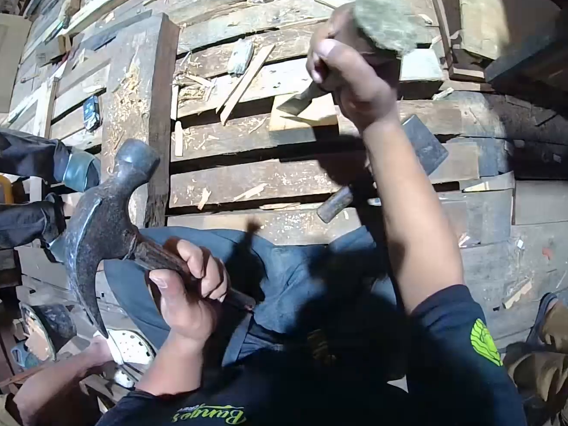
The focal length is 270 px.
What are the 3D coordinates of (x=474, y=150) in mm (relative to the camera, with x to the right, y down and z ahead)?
(381, -116, 415)

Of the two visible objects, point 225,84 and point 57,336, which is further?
point 57,336

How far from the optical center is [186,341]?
9.59 inches

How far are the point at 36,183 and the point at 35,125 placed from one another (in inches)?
9.02

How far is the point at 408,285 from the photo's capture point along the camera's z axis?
0.286 meters

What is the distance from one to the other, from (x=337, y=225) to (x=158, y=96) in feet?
1.474

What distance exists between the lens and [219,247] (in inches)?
18.84

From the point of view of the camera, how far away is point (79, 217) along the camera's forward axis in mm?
113

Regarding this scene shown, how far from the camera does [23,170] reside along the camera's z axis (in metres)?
0.392

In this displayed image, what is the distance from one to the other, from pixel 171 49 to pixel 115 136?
0.237 metres

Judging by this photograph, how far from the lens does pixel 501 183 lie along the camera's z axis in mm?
480

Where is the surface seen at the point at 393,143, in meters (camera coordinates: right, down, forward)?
(0.104, -0.064, 0.230)

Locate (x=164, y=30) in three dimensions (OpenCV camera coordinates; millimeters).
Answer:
(-247, -396, 430)

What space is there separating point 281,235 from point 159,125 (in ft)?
1.113

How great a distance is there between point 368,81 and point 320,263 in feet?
1.124

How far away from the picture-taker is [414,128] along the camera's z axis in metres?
0.409

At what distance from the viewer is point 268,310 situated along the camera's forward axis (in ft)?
1.624

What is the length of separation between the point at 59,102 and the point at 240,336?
924 mm

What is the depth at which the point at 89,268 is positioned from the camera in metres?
0.119
